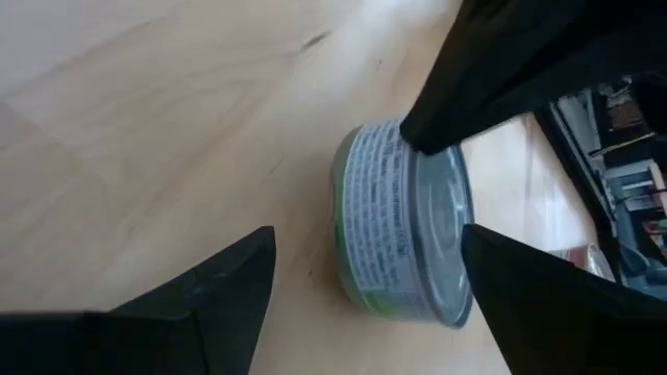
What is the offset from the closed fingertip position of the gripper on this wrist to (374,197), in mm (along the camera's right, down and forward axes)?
(5, -15, 8)

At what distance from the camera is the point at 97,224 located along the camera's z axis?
0.310 ft

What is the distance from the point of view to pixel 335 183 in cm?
13.0

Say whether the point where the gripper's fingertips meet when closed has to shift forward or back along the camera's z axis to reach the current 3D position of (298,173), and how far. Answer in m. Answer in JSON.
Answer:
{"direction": "forward", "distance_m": 0.040}

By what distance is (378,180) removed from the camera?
4.65 inches

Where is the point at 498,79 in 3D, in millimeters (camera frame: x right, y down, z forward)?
(48, -30, 96)

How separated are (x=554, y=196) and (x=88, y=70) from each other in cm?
47.5

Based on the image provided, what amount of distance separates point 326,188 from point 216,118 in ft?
0.189

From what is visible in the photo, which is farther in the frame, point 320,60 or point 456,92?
point 320,60

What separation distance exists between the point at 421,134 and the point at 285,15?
10.7 cm

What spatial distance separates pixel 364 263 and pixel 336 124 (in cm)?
8.2

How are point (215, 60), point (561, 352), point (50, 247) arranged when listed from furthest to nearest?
1. point (215, 60)
2. point (50, 247)
3. point (561, 352)

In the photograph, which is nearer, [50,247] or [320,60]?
[50,247]

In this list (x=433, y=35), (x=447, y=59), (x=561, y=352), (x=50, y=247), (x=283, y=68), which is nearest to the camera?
(x=561, y=352)

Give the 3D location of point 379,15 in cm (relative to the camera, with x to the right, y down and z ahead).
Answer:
(3.6, -12.3, 24.3)

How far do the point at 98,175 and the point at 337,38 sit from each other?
0.487ft

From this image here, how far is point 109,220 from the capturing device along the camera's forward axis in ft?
0.318

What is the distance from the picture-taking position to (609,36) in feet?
0.277

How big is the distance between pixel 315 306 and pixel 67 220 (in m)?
0.088

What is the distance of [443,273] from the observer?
12.0cm

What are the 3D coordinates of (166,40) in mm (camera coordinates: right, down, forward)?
(-60, -54, 124)

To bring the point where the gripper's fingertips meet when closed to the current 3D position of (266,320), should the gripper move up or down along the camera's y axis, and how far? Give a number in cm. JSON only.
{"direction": "down", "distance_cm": 2.9}

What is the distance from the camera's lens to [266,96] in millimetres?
149

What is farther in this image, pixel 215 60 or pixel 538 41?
pixel 215 60

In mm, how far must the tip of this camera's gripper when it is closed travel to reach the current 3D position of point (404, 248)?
14

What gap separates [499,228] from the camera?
275 mm

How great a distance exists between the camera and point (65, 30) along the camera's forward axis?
10.2 centimetres
